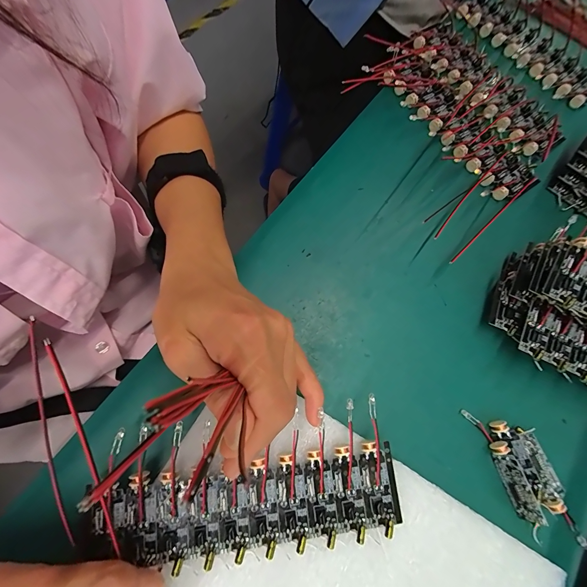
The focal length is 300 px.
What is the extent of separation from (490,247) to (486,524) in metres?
0.187

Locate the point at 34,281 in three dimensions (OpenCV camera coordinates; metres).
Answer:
(-0.158, -0.007, 0.181)

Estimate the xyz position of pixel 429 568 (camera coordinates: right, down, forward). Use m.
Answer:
(0.073, 0.148, 0.160)

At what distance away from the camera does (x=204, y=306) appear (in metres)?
0.131

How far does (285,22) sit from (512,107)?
1.633ft

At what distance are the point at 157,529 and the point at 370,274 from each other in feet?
0.647

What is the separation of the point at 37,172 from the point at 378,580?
0.913 ft

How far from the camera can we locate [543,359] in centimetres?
18.8

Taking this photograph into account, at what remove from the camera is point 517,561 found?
0.163 meters

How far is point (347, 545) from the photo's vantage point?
0.518 ft

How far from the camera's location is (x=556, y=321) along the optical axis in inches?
7.56

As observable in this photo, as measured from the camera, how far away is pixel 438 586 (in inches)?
6.21

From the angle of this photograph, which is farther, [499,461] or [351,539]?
[499,461]

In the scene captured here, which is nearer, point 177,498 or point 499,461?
point 177,498

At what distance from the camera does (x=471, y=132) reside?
254 mm

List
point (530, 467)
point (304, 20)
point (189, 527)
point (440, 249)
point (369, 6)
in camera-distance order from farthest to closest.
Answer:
point (304, 20)
point (369, 6)
point (440, 249)
point (530, 467)
point (189, 527)

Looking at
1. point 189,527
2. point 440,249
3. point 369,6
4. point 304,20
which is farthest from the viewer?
point 304,20

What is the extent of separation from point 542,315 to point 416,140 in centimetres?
16.8

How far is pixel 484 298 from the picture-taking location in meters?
0.215

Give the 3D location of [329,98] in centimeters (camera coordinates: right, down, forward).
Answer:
(6.7, -35.7, 54.3)

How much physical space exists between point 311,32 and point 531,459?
652 mm

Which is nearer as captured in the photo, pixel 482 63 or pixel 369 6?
pixel 482 63

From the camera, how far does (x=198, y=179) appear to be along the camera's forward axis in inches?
8.90
